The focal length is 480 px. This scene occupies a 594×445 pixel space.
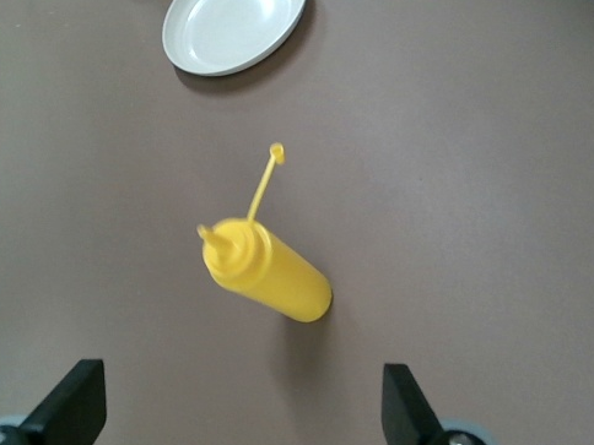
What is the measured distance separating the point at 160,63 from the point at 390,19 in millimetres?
304

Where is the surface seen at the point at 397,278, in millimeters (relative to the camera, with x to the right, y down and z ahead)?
(83, 47, 403)

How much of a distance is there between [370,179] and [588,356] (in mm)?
217

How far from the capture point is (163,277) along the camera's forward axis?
486 millimetres

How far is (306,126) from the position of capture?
494 millimetres

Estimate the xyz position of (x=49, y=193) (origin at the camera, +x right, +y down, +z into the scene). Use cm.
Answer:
(-31.9, -3.8, 59.7)

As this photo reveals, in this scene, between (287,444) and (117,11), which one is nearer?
(287,444)

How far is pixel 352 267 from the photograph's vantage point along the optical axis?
420 millimetres

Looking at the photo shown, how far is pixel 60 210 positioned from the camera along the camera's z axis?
577 mm

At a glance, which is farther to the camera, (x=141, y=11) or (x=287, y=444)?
(x=141, y=11)

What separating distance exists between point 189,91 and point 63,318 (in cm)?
30.1

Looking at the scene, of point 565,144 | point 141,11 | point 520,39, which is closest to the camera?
point 565,144

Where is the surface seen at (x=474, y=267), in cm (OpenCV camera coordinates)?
(14.1, 3.6, 38.5)

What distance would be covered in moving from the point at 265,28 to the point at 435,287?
1.198ft

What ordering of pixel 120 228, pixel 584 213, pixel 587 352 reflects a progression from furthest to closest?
pixel 120 228
pixel 584 213
pixel 587 352

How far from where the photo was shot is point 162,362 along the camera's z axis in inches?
17.77

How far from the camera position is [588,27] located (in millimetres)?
426

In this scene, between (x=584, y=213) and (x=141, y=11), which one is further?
(x=141, y=11)

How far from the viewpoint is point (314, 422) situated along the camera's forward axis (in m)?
0.383

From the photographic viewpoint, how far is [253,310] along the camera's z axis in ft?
1.438

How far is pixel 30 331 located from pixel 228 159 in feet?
0.967

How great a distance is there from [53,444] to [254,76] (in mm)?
486

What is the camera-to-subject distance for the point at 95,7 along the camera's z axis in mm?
725
